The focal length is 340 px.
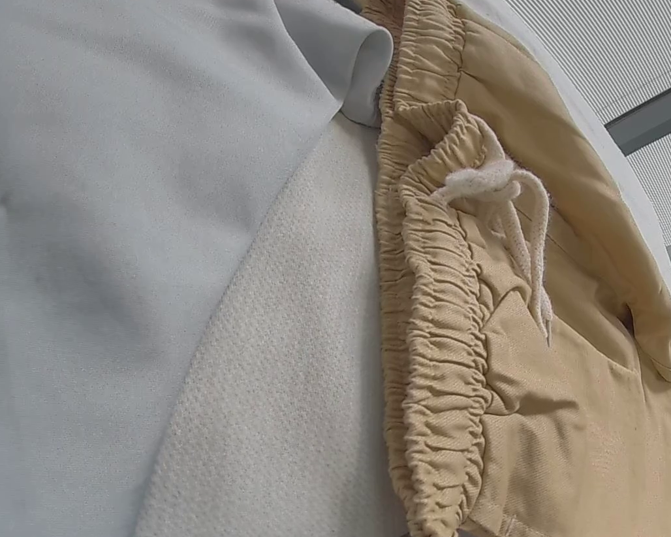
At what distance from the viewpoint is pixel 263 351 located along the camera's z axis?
0.292 feet

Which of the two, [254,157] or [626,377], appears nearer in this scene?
[254,157]

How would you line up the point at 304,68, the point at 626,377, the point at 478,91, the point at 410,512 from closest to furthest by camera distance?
1. the point at 410,512
2. the point at 304,68
3. the point at 478,91
4. the point at 626,377

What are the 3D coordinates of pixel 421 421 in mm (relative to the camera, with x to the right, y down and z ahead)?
(21, 39, 80)

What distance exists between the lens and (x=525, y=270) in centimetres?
12.7

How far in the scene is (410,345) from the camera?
3.60 inches

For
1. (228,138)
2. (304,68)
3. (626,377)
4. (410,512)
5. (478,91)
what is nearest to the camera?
(410,512)

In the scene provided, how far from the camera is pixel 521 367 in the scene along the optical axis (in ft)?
0.32

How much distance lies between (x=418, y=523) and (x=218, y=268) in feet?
0.27

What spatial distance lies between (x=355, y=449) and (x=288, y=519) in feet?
0.09

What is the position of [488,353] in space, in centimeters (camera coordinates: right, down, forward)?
(4.8, 2.6, 9.6)

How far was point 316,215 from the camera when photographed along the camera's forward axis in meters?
0.12

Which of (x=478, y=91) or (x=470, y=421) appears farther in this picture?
(x=478, y=91)

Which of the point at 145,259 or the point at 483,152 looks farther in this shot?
the point at 483,152

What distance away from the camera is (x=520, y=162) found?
6.25 inches

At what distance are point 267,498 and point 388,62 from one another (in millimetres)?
161

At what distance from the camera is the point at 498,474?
7.8cm

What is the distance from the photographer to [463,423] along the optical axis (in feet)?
0.27

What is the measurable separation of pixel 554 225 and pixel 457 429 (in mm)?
149

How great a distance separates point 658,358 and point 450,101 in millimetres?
294

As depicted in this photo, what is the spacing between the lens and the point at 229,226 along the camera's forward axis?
0.10 metres

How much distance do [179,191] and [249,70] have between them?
5.2 centimetres

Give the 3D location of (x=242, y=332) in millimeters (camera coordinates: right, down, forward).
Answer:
(-25, 16, 89)
